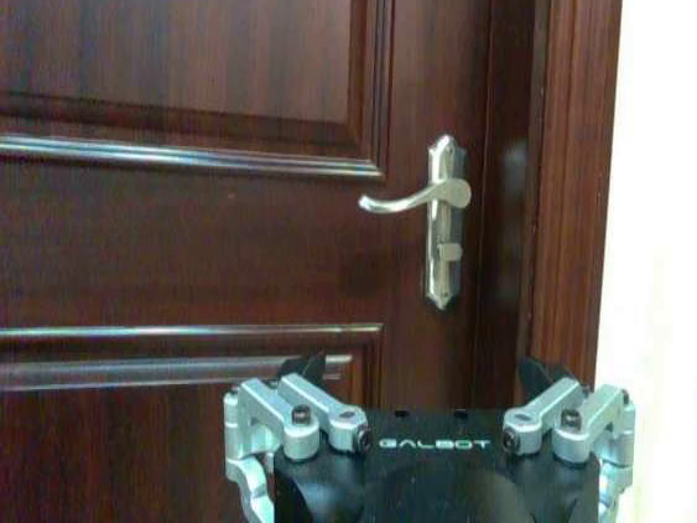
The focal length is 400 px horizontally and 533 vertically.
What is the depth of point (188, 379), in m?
0.399
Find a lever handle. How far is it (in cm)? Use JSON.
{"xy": [452, 191], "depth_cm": 40.3}
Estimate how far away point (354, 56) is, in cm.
41.7
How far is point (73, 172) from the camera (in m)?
0.367
